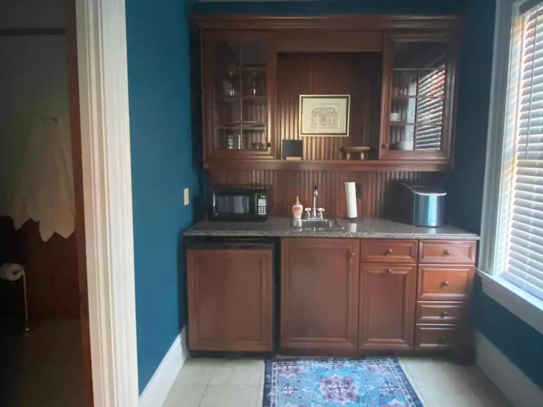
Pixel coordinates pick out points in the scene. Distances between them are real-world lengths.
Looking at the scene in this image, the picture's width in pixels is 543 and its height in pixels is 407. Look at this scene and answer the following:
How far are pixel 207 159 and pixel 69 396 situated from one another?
166cm

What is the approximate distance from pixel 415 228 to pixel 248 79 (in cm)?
167

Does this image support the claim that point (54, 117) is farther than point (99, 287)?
Yes

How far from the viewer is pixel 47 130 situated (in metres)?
2.07

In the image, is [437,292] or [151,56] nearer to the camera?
[151,56]

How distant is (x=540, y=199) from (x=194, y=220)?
2235 millimetres

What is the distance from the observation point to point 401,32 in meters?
2.03

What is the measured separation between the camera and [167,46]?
176 cm

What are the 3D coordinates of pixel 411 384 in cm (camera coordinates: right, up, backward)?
(88, -111, -187)

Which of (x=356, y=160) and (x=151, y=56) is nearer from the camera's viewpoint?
(x=151, y=56)

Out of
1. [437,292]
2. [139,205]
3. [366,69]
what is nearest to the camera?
[139,205]

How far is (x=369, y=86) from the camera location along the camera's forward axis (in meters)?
2.41

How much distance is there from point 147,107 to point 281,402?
1788 millimetres

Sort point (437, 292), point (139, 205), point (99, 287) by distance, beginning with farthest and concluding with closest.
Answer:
point (437, 292), point (139, 205), point (99, 287)

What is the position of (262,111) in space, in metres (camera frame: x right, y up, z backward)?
(-0.06, 0.72, -2.24)

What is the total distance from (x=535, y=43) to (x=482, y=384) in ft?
6.70

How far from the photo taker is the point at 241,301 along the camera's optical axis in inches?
82.7

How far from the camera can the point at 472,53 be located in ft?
6.49

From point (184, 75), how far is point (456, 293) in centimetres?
242

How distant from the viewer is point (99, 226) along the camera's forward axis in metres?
1.22

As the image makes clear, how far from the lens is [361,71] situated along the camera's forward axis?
2.39 metres

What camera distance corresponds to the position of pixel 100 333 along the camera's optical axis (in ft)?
4.21

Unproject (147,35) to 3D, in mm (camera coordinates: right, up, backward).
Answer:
(-635, 877, -1514)
